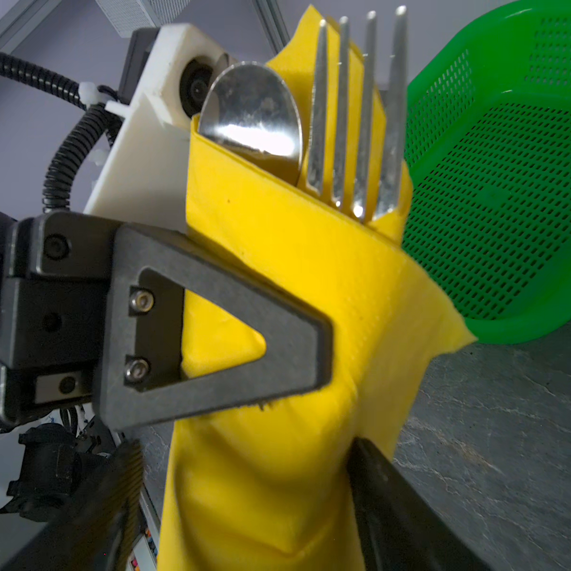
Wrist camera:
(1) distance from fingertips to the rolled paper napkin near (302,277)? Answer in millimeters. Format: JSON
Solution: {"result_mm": 54}
